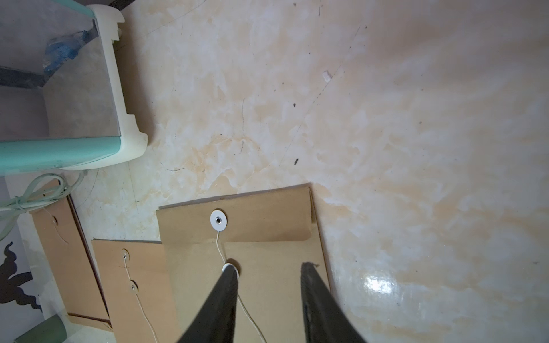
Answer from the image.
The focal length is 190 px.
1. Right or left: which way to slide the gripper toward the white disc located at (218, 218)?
left
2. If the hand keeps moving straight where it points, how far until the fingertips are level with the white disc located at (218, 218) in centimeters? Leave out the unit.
12.5
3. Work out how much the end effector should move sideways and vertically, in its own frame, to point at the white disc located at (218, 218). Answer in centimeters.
left 6.4 / down 7.6
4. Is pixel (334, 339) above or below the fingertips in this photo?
below
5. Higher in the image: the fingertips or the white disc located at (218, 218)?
the white disc located at (218, 218)
